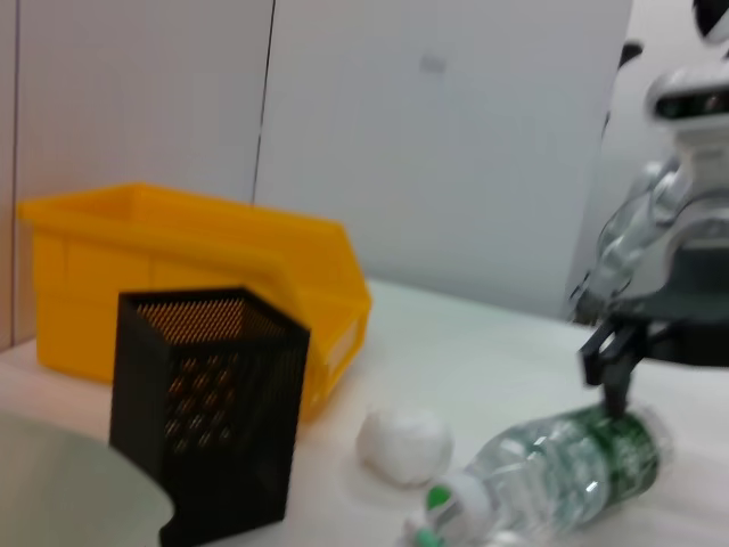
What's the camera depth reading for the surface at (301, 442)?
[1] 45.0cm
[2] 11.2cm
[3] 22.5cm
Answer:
[1]
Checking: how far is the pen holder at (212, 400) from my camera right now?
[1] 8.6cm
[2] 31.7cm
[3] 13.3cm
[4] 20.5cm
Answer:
[2]
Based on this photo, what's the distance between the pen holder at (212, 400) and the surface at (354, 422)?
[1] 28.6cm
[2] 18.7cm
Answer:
[2]
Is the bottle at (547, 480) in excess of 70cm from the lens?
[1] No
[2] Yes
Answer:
[1]
